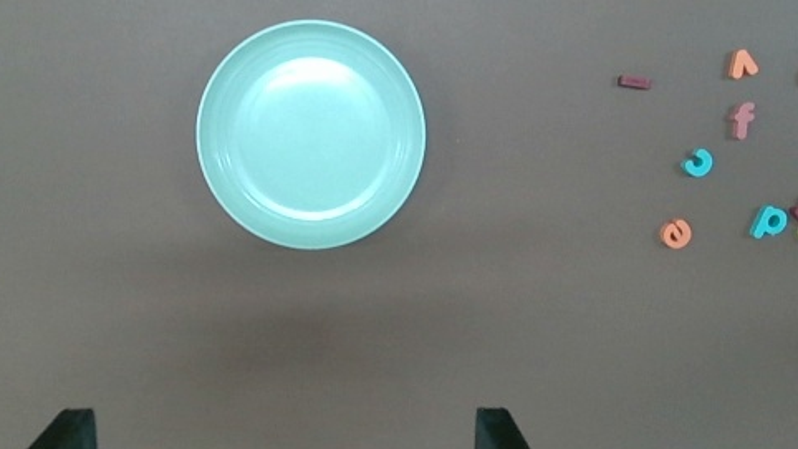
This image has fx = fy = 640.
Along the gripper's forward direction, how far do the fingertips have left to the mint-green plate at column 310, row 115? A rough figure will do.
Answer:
approximately 42 cm
